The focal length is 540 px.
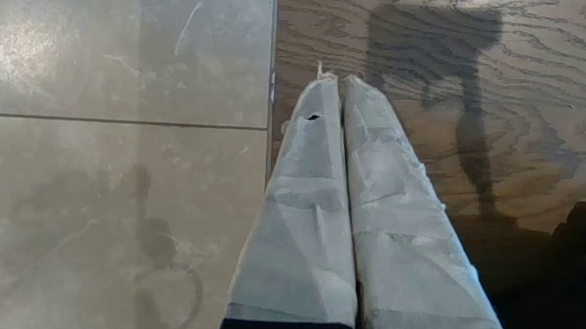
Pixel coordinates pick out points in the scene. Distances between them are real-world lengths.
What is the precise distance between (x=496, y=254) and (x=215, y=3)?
0.41 meters

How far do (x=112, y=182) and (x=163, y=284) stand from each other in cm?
12.7

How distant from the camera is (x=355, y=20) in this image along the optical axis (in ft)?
1.80

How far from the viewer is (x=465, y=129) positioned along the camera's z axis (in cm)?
56.7

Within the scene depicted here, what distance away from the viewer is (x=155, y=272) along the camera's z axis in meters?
0.60

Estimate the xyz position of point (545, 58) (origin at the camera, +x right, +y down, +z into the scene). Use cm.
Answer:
(26.7, -11.2, 55.0)

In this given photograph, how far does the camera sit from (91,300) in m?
0.61

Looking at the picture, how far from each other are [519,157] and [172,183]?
0.38m

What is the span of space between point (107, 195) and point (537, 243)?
475mm

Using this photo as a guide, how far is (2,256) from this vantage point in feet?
2.00

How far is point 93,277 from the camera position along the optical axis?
608 millimetres

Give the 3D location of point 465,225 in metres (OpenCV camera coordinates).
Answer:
(0.189, 0.066, 0.586)

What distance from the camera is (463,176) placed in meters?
0.58

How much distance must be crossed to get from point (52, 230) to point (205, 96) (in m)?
0.23

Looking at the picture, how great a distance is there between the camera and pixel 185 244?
596 millimetres

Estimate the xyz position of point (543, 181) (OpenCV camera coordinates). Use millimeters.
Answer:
(271, 18, 576)

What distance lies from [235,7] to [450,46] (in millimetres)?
229

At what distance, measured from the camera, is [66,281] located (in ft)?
2.00
